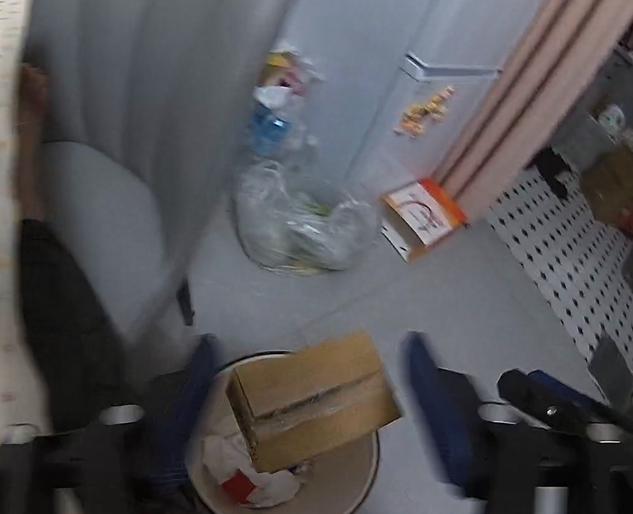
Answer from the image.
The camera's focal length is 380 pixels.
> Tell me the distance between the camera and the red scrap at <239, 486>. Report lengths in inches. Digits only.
21.4
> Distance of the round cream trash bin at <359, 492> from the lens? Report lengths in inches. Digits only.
15.8
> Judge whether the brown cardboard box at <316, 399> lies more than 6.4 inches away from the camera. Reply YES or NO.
NO
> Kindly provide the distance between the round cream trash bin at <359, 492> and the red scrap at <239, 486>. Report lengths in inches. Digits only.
9.7
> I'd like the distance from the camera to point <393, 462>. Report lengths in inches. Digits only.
32.9
